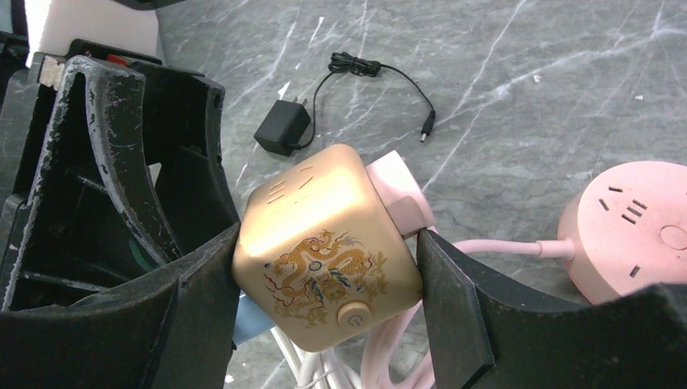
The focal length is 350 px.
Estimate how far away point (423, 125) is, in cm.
31.7
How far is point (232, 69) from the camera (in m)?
0.457
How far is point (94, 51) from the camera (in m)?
0.127
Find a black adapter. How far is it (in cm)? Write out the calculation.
Pixel: (279, 131)
Edge pixels: (270, 151), (300, 103)
Size in the image = sqrt((300 - 270)^2 + (151 - 103)^2) = 57 px
Real size ≈ 5.6 cm
Distance from the camera = focal length * real size / size in the image = 350 * 5.6 / 57 = 34.4 cm
